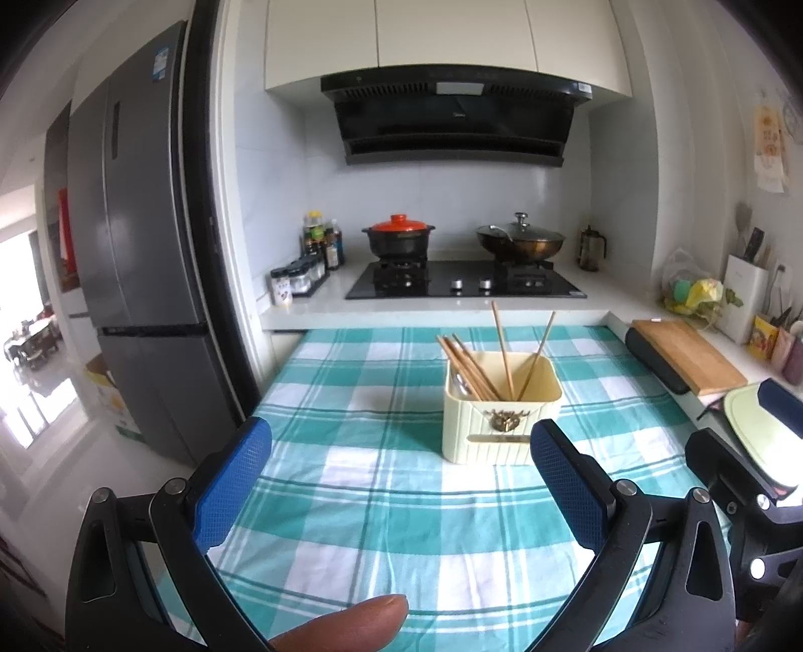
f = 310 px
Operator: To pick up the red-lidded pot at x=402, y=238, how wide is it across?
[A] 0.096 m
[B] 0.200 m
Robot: B
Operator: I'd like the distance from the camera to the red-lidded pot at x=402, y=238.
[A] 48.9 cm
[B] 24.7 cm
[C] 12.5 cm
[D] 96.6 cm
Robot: D
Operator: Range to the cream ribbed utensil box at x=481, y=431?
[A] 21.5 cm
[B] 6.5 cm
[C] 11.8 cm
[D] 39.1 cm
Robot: D
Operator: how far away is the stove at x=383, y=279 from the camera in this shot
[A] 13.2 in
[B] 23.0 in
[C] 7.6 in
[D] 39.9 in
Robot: D
